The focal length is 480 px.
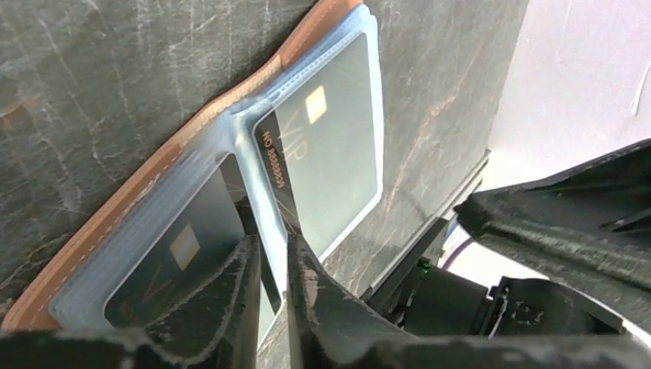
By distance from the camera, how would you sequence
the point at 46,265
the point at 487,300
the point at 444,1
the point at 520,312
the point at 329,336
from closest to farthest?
the point at 329,336 < the point at 46,265 < the point at 444,1 < the point at 520,312 < the point at 487,300

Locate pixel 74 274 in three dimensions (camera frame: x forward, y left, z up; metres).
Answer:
(0.101, 0.057, -0.020)

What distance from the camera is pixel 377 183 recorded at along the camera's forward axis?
0.231 m

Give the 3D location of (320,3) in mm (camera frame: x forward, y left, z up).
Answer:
(161, 2, 61)

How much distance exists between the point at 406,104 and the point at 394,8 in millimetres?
71

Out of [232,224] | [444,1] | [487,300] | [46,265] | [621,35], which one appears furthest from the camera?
[621,35]

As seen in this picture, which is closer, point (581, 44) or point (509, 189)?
point (509, 189)

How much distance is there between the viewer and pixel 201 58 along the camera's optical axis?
0.397 feet

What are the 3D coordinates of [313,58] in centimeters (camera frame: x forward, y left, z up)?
(15.5, 0.4, 4.1)

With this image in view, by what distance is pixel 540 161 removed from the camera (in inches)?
24.80

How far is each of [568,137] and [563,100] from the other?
4.7cm

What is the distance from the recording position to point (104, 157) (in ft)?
0.339

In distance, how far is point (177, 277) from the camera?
12.3cm

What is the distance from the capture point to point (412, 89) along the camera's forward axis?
282mm

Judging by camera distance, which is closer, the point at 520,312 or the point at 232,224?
the point at 232,224

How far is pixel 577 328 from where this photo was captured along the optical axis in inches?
13.76

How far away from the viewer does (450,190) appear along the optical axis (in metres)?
0.495

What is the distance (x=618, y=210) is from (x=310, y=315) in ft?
0.380

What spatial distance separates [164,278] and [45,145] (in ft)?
0.149

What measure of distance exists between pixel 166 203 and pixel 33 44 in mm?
47

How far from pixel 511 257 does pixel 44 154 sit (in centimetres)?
12.7

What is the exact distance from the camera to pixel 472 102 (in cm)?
44.5

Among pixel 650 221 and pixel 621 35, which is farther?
pixel 621 35
